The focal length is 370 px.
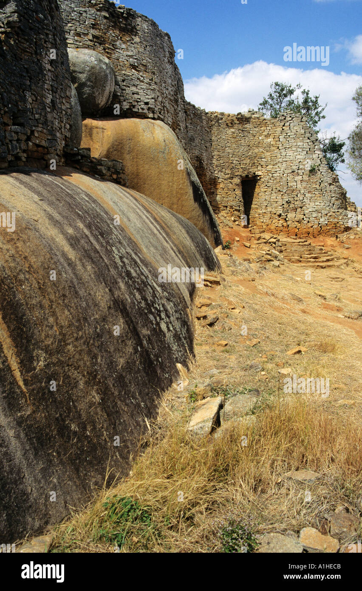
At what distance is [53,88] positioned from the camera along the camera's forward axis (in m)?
5.57

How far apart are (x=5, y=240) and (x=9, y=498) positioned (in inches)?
72.6

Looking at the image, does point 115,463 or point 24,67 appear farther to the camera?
point 24,67

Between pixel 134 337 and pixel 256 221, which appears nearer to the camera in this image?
pixel 134 337

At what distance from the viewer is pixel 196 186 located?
10.2m

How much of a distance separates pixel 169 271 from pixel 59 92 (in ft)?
10.7

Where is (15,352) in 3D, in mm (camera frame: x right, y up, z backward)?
(-1140, -391, -2580)

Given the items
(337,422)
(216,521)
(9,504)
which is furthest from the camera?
(337,422)

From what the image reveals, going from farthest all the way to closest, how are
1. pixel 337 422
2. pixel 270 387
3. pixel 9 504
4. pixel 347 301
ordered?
pixel 347 301, pixel 270 387, pixel 337 422, pixel 9 504

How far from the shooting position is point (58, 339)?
2.93 meters

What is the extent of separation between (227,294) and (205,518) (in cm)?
542

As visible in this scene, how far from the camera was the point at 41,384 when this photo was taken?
8.69 feet

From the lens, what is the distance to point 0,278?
2.72 m

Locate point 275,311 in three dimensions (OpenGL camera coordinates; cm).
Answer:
(195, -32, -775)

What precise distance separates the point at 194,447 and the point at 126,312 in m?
1.49

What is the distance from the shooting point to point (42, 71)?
17.3ft

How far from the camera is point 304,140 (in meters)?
17.1

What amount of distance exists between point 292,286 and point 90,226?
762cm

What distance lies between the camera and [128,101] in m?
10.0

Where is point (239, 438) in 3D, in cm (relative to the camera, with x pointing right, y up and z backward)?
(51, -126, -329)

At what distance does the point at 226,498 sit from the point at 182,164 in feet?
27.4

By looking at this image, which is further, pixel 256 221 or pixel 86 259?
pixel 256 221

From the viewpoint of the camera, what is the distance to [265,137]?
17562 millimetres
